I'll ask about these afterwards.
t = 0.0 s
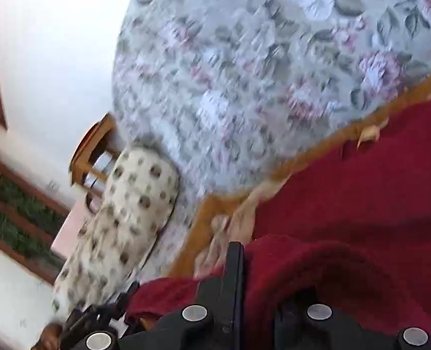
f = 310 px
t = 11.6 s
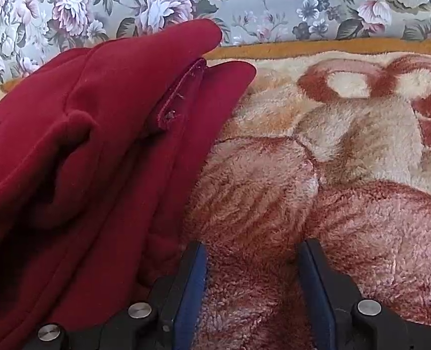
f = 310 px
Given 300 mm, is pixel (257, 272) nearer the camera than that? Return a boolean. True
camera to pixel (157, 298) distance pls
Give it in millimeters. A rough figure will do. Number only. 84
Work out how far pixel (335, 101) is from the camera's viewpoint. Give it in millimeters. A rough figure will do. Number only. 184
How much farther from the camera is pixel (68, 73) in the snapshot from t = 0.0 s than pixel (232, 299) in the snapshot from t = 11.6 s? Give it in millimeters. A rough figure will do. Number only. 1141
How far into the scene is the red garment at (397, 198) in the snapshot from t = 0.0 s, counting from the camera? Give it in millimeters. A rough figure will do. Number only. 265
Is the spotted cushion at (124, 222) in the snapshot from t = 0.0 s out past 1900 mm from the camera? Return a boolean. False
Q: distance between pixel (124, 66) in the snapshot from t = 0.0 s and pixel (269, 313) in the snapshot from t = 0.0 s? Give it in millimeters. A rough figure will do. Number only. 871
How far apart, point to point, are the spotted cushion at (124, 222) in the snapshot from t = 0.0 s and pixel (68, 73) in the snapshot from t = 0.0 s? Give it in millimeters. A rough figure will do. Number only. 847
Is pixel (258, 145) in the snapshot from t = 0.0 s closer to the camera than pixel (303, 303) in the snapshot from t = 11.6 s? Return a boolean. False
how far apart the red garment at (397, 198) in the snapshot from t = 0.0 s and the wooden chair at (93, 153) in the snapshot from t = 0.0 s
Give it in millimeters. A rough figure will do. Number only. 1357
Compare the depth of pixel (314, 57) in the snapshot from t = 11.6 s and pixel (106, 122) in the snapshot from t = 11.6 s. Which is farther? pixel (314, 57) in the snapshot from t = 11.6 s
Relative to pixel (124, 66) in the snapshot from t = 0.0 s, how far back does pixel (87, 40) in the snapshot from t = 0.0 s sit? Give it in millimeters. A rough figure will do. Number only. 209
